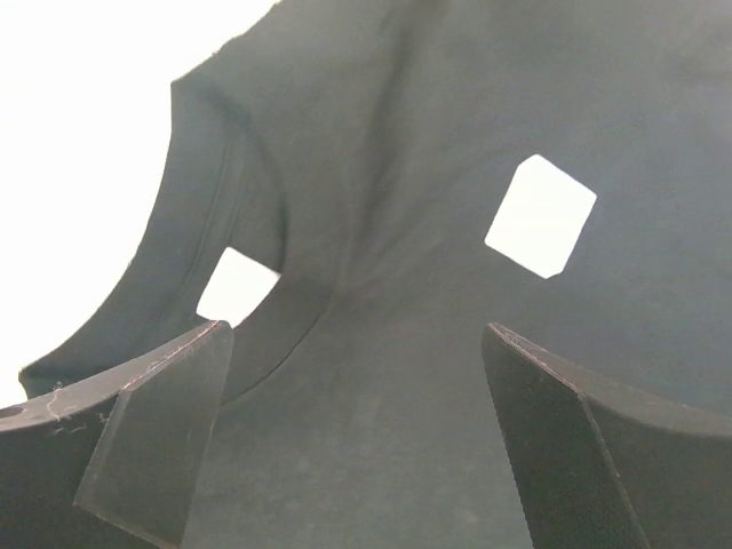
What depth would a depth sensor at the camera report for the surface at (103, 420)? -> Roughly 7.8 centimetres.
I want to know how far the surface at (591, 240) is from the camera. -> It's roughly 27.1 centimetres from the lens.
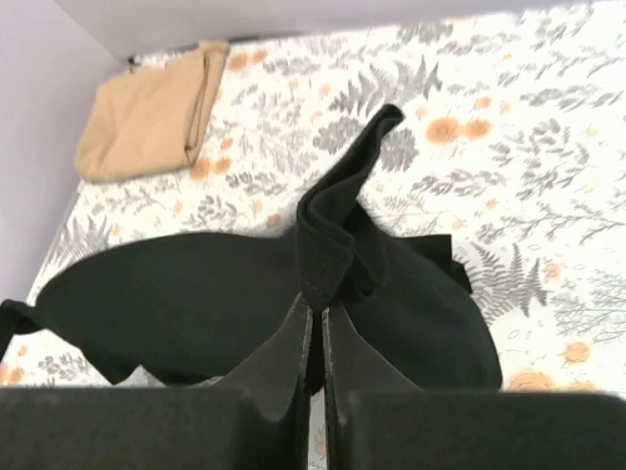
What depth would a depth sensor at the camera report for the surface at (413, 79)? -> Roughly 63.9 centimetres.
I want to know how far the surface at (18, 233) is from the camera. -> It's roughly 81.3 centimetres from the lens.
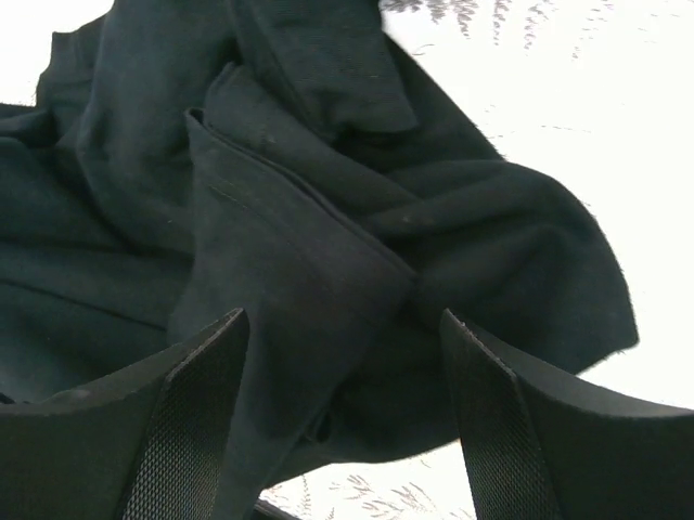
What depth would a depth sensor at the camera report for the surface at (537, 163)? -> Roughly 17.4 centimetres.
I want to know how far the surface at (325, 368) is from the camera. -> It's roughly 16.2 centimetres from the lens.
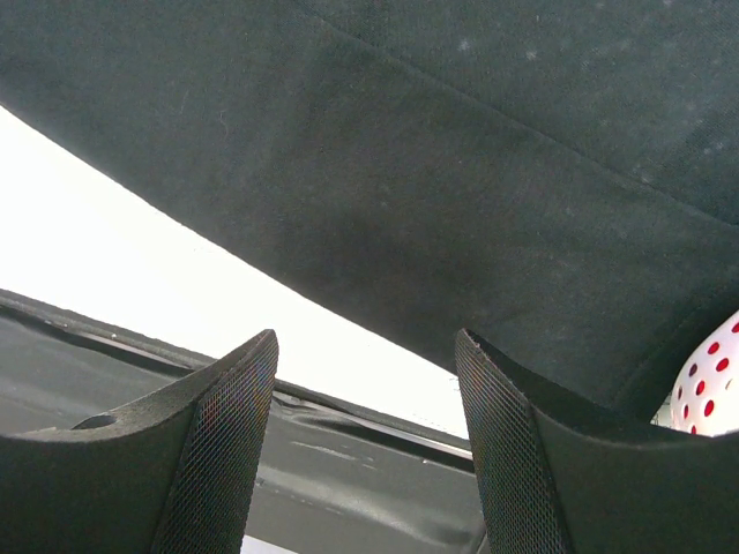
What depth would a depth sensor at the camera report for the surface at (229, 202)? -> Roughly 20.7 centimetres.
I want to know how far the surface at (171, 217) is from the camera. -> It's roughly 21.7 centimetres from the lens.
